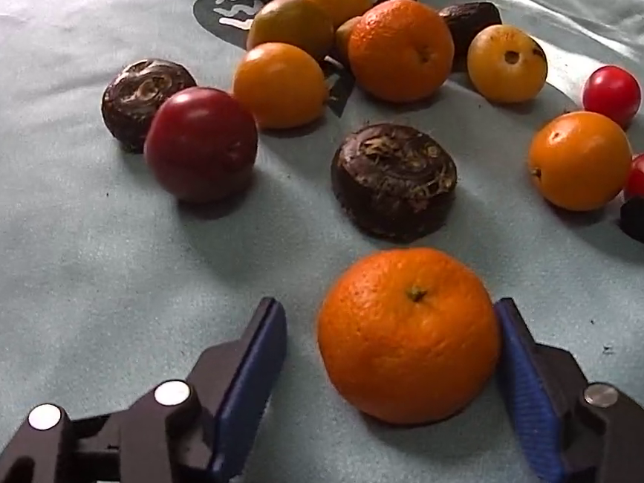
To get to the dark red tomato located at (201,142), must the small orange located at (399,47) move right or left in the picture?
Left
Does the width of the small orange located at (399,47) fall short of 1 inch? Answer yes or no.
No
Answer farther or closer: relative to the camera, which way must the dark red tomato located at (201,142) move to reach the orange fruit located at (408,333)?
Closer
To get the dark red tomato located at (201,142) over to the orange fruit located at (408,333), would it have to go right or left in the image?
Right
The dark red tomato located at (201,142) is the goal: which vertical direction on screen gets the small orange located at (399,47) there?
Down
